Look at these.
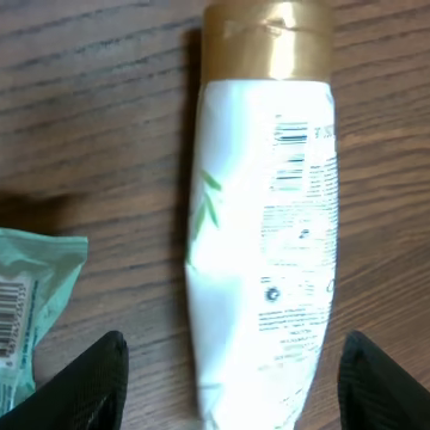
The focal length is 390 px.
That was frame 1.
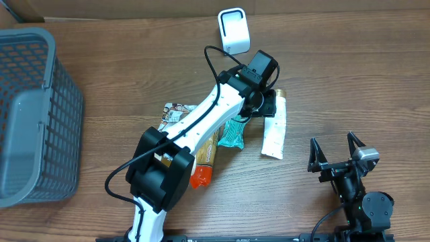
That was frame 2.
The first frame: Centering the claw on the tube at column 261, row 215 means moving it 0.5 inches right and 0.4 inches up.
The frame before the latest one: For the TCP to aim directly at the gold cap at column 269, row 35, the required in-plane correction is 0.6 inches right and 2.7 inches up.
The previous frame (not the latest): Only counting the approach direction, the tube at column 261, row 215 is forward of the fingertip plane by 2.3 inches.
